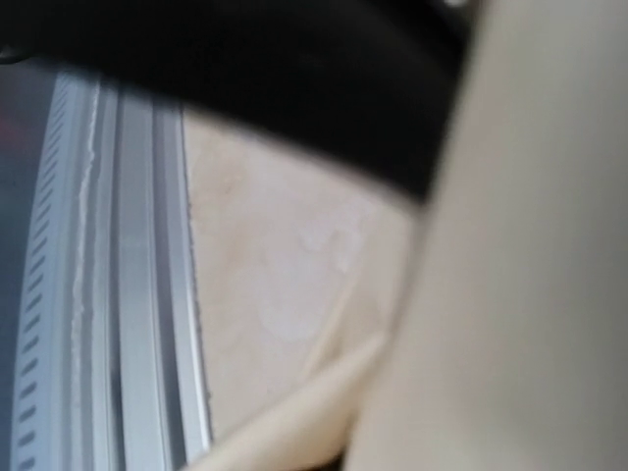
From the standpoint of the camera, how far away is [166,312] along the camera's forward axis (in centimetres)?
15.2

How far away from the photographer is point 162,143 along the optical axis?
19.1 cm

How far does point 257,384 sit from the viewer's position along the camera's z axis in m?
0.119

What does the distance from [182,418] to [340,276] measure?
62 mm

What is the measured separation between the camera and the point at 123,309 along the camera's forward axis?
169mm

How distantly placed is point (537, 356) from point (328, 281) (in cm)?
5.2

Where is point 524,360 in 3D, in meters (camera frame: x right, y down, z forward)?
(0.035, 0.021, 0.077)

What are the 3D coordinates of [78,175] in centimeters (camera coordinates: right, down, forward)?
(-11.5, -3.0, 23.6)

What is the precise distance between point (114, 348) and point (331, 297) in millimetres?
92

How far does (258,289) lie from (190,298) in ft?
0.093

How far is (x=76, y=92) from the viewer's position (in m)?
0.289

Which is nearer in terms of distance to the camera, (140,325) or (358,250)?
(358,250)

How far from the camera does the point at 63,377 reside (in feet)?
0.594

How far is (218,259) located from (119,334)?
0.172 ft

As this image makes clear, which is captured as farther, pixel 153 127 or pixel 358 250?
pixel 153 127

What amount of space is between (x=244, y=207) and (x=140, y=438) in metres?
0.076

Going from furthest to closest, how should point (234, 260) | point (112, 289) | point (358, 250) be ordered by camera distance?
point (112, 289) > point (234, 260) > point (358, 250)

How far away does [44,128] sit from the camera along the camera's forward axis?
0.306 meters

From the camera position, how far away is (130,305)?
0.166 m

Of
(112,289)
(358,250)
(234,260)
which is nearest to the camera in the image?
(358,250)

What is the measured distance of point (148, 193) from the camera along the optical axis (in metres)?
0.184

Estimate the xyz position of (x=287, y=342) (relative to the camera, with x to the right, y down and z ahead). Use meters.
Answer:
(-0.005, 0.025, 0.117)

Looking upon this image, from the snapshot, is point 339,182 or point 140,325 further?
point 140,325
